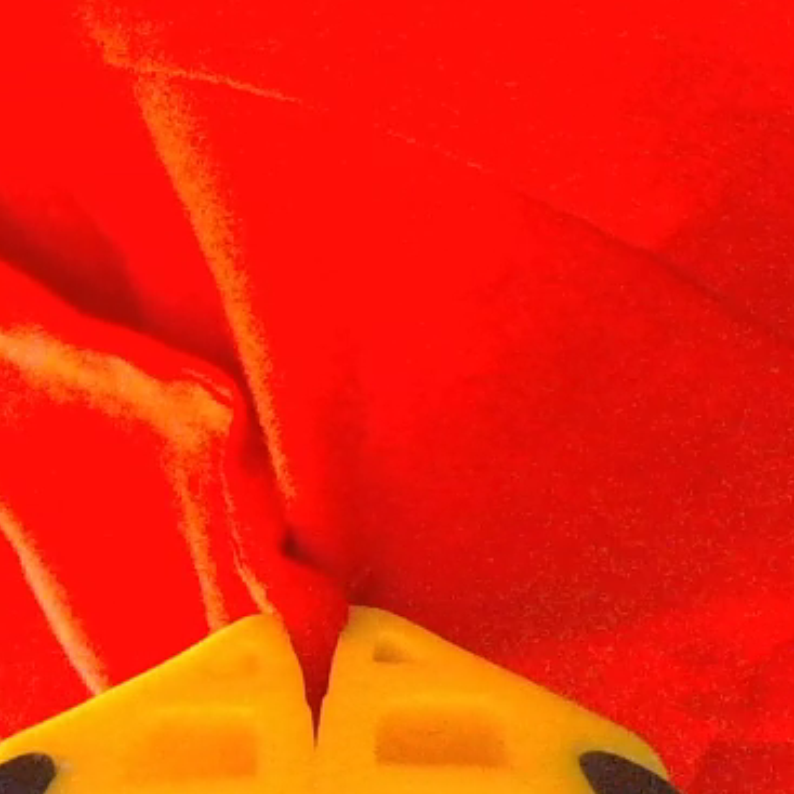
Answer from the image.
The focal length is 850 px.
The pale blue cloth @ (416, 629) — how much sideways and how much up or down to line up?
I can't tell, because I don't see any pale blue cloth.
